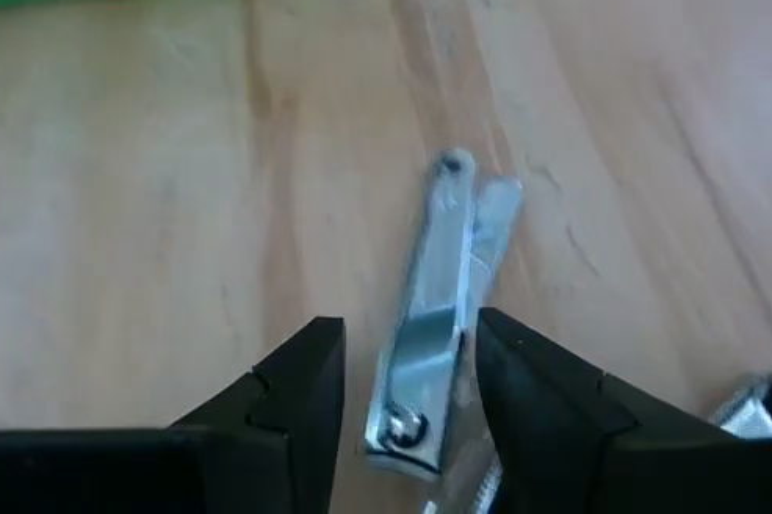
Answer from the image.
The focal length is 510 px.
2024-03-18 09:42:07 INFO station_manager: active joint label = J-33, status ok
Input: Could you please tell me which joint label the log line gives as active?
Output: The active joint label is J-33.
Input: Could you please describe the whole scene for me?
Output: A shiny metal nail clipper lies on a light wooden surface, between two black gripper fingers that reach in from the bottom of the photo. Something clear or pale lies beside and partly under it, and another silvery object is cut off at the right edge. A bit of green shows in the top left corner.
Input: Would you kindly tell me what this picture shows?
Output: It shows a silver nail clipper on a pale wooden surface, with the black fingers of a gripper on either side of its lower end.
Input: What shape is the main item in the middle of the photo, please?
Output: Long and narrow
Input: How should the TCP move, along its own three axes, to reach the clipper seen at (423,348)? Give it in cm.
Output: right 0.4, down 0.7, forward 0.2
